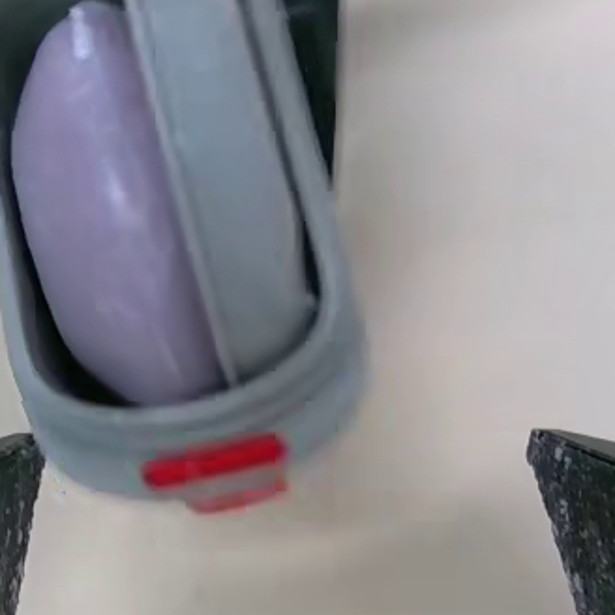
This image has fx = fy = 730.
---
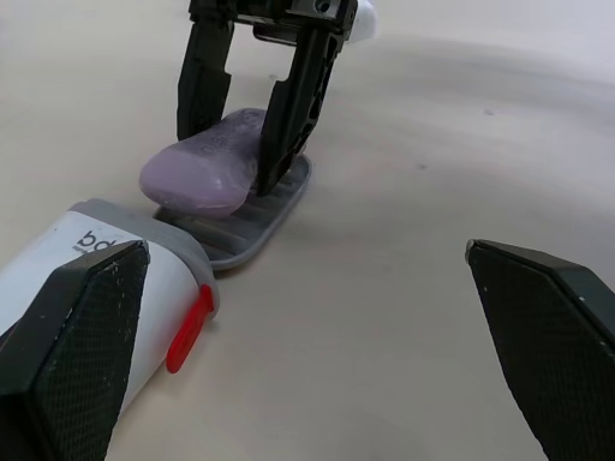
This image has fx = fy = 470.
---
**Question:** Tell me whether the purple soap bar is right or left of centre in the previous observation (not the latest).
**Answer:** left

